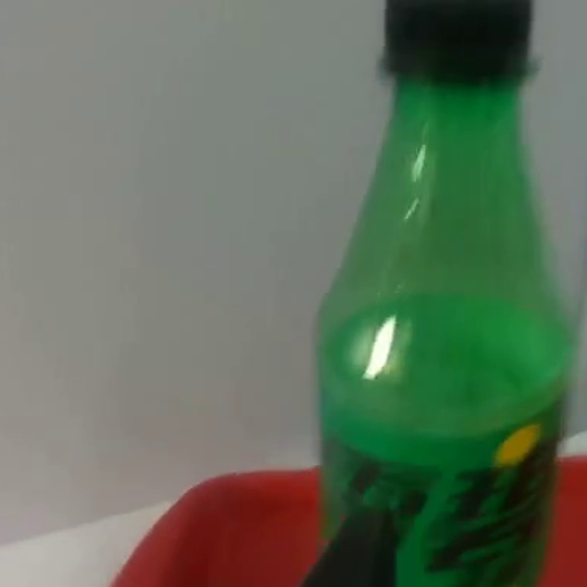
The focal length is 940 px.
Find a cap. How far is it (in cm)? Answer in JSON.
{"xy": [456, 23], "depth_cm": 17.1}
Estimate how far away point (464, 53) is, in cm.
17.2
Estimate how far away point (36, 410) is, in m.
0.36
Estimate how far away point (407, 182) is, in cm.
18.8
